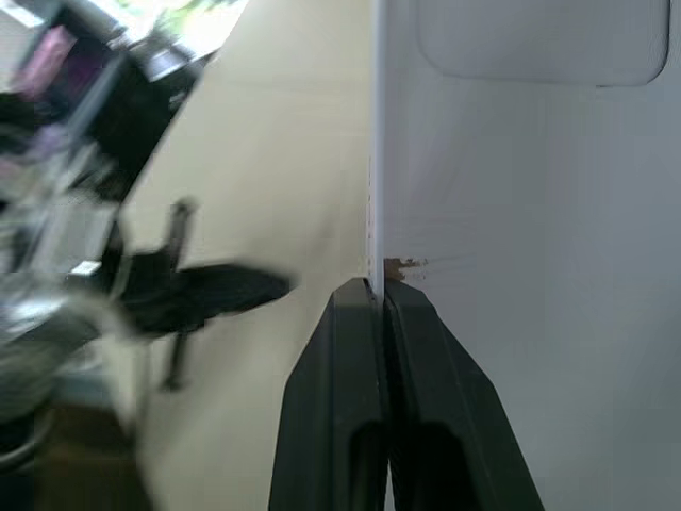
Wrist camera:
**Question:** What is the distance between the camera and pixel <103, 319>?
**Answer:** ~0.250 m.

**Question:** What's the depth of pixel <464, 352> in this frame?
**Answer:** ~0.069 m.

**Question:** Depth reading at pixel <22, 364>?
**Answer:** ~0.271 m.

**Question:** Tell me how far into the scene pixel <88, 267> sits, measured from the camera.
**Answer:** ~0.221 m.

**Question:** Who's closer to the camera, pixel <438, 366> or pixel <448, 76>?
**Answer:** Pixel <438, 366>.

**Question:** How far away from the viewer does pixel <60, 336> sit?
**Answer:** ~0.267 m.

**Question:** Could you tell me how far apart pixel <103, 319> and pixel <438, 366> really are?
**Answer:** ~0.242 m.

